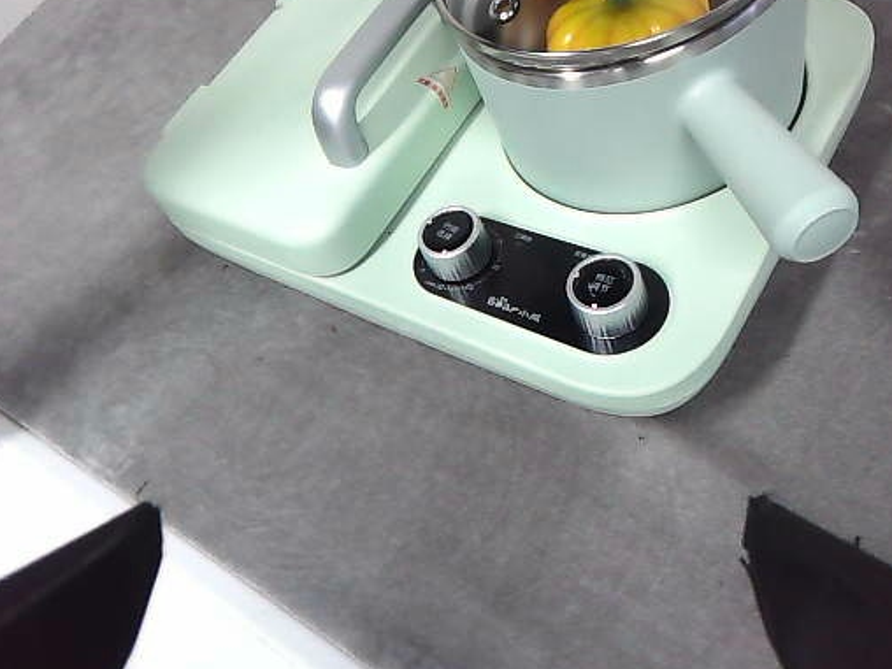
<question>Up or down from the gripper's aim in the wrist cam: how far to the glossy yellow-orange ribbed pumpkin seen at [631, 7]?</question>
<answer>0.081 m up</answer>
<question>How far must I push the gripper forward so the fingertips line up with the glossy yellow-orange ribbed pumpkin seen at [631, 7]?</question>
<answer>0.304 m</answer>
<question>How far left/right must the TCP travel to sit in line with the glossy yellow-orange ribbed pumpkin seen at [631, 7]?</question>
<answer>0.084 m to the right</answer>
